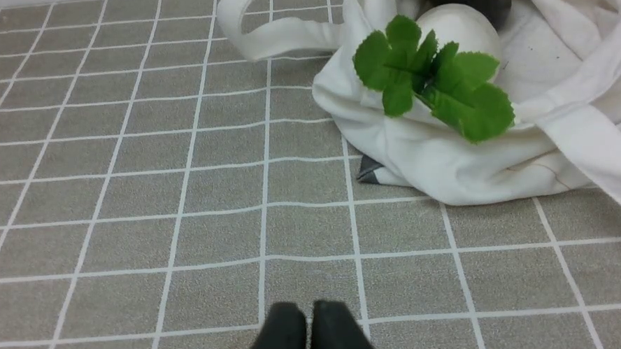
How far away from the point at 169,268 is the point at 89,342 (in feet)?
0.166

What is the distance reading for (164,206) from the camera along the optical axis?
34.3 centimetres

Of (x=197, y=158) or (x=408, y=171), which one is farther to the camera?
(x=197, y=158)

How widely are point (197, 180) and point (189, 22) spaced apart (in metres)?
0.203

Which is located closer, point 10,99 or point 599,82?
point 599,82

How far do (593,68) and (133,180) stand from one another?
25.7cm

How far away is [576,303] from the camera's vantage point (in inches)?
10.97

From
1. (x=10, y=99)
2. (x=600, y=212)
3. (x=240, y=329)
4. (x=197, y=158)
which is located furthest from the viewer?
(x=10, y=99)

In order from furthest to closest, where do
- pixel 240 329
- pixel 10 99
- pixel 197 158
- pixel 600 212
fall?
1. pixel 10 99
2. pixel 197 158
3. pixel 600 212
4. pixel 240 329

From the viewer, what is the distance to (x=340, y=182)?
0.348 m

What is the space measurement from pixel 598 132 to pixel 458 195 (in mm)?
69

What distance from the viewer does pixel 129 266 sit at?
31.2 centimetres

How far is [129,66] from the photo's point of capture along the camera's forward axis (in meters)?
0.465

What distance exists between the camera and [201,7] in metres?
0.535

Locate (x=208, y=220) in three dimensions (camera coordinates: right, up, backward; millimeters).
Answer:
(-54, -24, -332)

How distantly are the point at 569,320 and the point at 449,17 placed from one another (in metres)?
0.192

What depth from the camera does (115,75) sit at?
45.5 centimetres

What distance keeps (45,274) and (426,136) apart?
0.202m

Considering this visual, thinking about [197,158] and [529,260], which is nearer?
[529,260]

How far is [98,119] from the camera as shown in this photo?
413 millimetres

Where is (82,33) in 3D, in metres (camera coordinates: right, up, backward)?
(-0.184, 0.113, -0.510)

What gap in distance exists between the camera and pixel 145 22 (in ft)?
1.701

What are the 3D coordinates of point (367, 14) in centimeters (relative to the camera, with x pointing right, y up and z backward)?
(3.2, 9.1, -36.4)
